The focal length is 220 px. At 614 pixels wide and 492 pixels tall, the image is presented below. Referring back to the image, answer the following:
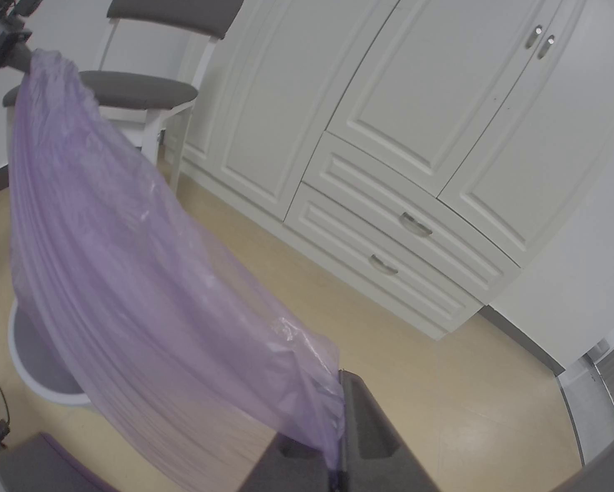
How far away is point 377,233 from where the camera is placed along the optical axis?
68.4cm

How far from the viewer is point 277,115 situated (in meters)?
0.679

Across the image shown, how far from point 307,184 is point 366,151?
8.94 inches

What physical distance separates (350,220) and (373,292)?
295mm

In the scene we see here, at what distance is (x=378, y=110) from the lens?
546 millimetres

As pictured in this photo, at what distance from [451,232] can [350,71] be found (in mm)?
573

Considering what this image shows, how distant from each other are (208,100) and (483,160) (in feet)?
3.289

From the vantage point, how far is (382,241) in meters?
0.686

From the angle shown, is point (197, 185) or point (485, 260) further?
point (197, 185)

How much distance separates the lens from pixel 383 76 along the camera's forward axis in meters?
0.502

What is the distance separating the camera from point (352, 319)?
27.13 inches

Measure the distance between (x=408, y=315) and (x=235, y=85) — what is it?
1.097 m

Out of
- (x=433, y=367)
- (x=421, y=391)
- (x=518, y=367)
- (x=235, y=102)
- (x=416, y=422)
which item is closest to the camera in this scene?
(x=416, y=422)

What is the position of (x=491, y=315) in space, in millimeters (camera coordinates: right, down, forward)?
(1220, 446, 1074)

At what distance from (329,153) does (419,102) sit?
30.4 centimetres

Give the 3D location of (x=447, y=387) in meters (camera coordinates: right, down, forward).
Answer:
(0.489, 0.500, 0.570)

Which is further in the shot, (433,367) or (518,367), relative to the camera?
(518,367)

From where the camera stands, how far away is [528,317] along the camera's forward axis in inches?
37.42

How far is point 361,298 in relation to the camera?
2.604 feet

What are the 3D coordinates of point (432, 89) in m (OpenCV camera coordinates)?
(0.329, -0.439, 0.459)

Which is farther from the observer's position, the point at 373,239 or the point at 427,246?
the point at 373,239

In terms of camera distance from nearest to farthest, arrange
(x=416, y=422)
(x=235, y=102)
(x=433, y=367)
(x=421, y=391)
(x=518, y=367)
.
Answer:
(x=416, y=422) → (x=421, y=391) → (x=433, y=367) → (x=235, y=102) → (x=518, y=367)

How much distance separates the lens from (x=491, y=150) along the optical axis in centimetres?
44.5
